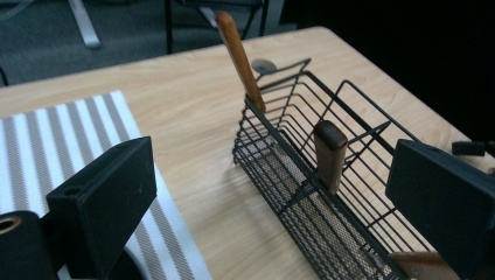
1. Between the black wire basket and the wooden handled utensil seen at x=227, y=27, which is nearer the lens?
the wooden handled utensil
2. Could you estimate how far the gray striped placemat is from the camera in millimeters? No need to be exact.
293 millimetres
